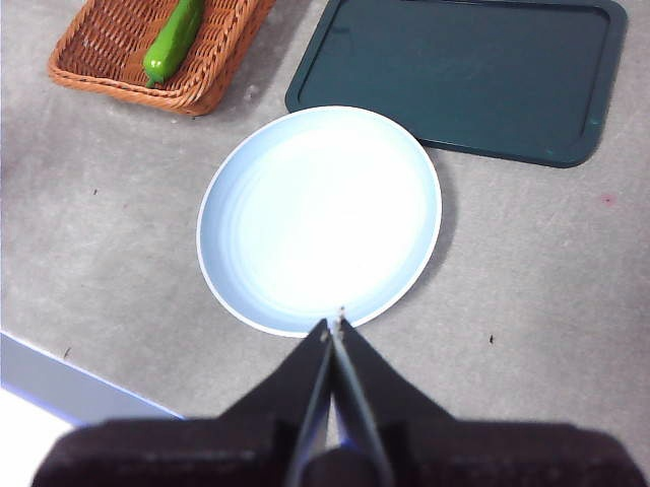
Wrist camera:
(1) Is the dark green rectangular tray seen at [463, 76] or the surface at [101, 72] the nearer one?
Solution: The dark green rectangular tray seen at [463, 76] is in front.
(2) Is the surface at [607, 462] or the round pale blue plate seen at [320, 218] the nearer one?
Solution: The surface at [607, 462] is in front.
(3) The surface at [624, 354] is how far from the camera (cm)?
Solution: Looks like 29.2 centimetres.
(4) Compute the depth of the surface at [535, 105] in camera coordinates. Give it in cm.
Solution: Looks like 36.8 centimetres.
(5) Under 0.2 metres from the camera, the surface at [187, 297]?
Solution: no
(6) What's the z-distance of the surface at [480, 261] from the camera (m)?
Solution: Estimated at 0.337 metres.
